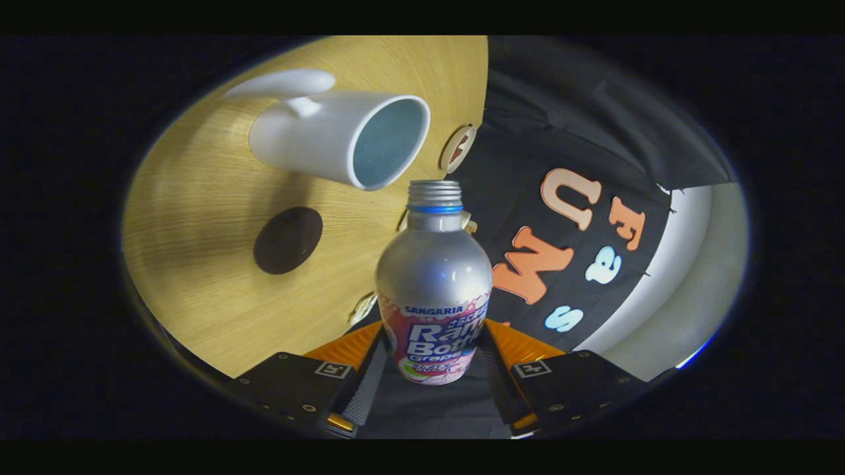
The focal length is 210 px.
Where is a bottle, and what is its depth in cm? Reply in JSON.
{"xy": [432, 271], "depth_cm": 9.6}
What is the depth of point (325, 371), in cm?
6.5
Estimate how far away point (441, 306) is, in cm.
9.8
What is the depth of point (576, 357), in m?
0.07
